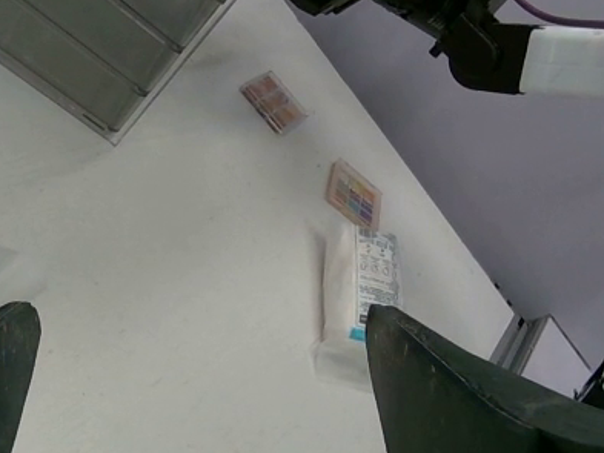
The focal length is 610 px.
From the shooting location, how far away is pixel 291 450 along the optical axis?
1.517 ft

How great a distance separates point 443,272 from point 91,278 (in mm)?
479

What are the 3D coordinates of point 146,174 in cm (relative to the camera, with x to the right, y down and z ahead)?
(-13.3, -4.5, 50.6)

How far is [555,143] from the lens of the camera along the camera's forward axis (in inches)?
32.71

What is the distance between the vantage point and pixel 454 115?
2.885ft

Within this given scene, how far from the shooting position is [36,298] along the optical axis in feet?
1.217

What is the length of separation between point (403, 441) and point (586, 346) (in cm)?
87.3

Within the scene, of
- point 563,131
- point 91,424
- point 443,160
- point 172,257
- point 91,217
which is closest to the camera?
point 91,424

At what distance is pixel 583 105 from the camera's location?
0.802m

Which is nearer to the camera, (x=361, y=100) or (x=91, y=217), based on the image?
(x=91, y=217)

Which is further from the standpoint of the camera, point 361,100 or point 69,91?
point 361,100

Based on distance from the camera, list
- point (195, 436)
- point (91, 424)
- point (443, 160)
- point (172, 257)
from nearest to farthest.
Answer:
point (91, 424) → point (195, 436) → point (172, 257) → point (443, 160)

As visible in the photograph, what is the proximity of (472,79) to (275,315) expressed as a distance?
27.2cm

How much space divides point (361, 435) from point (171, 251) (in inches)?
9.02

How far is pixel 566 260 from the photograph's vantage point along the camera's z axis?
2.861 feet

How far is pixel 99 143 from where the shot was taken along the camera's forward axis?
48.6 cm

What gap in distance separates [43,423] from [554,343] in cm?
72.7

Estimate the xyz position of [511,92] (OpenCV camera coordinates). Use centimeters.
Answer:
(17.8, -11.5, 55.3)

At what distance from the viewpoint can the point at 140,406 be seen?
0.392m

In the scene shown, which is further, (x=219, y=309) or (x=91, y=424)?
(x=219, y=309)

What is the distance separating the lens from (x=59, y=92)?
467mm

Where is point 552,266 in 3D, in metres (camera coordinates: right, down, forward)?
(0.343, 0.056, 0.883)

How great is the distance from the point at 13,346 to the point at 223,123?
20.02 inches
